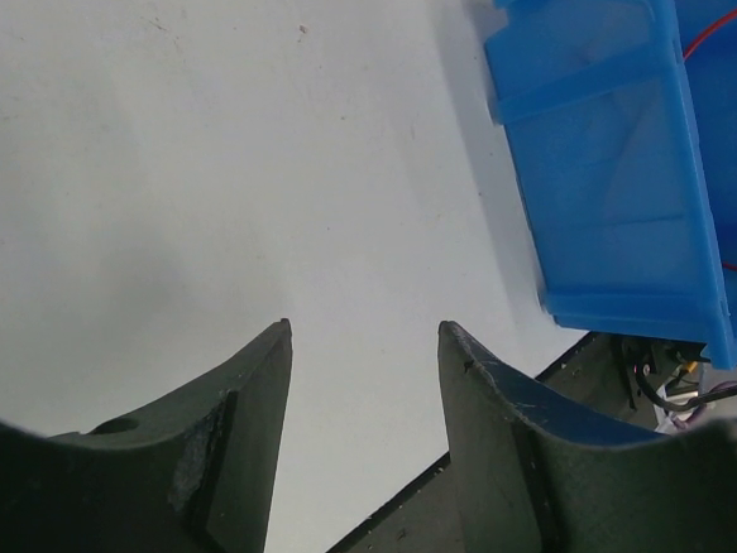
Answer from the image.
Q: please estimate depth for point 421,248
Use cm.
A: It's roughly 28.7 centimeters from the lens.
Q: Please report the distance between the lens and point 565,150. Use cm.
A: Around 30.3 centimeters.
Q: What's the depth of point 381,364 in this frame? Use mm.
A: Estimated at 268 millimeters.
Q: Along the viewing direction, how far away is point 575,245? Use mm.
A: That's 323 millimeters.
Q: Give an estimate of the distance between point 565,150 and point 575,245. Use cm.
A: Looks like 6.2 centimeters.
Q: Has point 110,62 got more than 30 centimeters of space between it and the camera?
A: no
